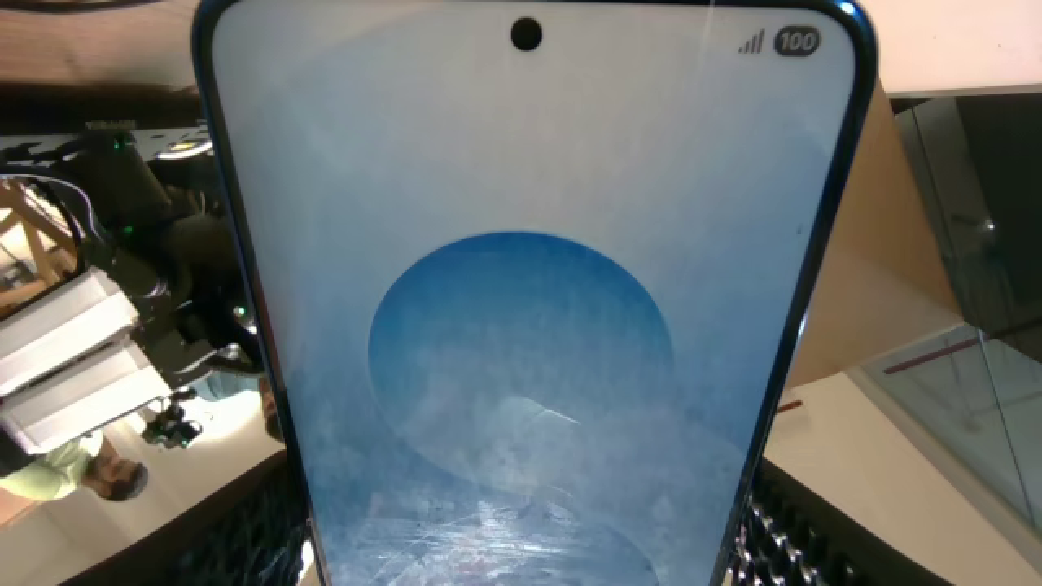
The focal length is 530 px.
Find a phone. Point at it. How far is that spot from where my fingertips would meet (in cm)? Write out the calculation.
Where the fingertips would meet: at (519, 480), depth ~ 9.5 cm
Phone: at (538, 176), depth ~ 6.4 cm
Forward = object depth - fingertip depth = 6.4 - 9.5 = -3.1 cm
Right of the fingertips ~ 0.3 cm
Down from the fingertips ~ -4.8 cm
Straight-line distance = sqrt(forward**2 + right**2 + down**2) = sqrt((-3.1)**2 + 0.3**2 + (-4.8)**2) = 5.7 cm
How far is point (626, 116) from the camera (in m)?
0.061
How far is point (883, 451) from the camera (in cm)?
177.5
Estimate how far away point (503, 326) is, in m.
0.073
